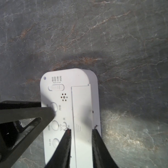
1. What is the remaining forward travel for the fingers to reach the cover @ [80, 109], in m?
0.023 meters
